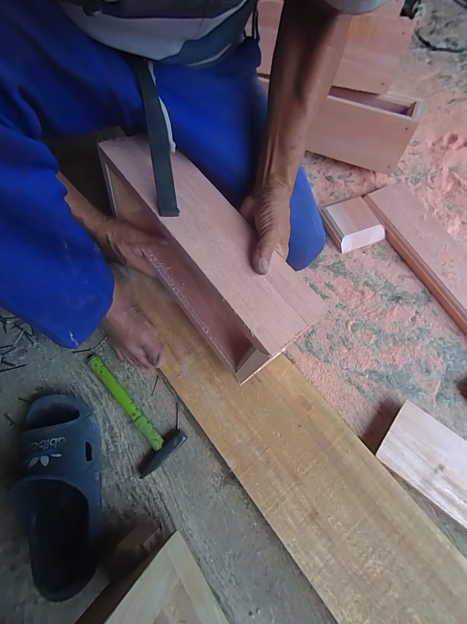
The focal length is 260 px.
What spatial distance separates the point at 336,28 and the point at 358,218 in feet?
1.178

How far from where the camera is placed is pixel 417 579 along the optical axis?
14.01 inches

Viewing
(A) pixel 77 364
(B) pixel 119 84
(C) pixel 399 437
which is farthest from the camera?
(A) pixel 77 364

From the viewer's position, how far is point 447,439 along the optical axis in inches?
16.66

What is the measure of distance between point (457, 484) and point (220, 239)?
513 mm

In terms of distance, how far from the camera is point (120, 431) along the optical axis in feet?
1.528

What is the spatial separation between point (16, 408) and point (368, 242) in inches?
30.84

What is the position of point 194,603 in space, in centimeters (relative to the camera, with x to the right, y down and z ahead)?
(-5.0, 36.9, 32.9)

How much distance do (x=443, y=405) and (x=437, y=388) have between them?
2.9cm

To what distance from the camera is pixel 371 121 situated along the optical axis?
54.6cm

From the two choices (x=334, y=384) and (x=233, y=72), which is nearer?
(x=233, y=72)

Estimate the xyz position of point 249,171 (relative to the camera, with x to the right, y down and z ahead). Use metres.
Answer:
(0.025, -0.216, 0.402)

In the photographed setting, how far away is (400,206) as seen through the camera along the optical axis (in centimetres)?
59.1

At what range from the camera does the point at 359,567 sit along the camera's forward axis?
0.363 m

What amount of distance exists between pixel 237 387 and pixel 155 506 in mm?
229

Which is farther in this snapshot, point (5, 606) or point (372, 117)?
point (372, 117)

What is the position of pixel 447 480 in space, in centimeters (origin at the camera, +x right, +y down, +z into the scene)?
(33.0, 26.0, 40.1)

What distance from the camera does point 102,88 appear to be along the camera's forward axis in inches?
10.11

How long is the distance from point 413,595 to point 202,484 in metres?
0.319

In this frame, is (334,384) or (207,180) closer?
(207,180)

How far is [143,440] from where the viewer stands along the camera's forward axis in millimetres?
461

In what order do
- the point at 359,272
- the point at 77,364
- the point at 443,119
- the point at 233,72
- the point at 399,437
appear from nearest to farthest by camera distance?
the point at 233,72
the point at 399,437
the point at 77,364
the point at 359,272
the point at 443,119

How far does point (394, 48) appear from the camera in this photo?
1.700 feet
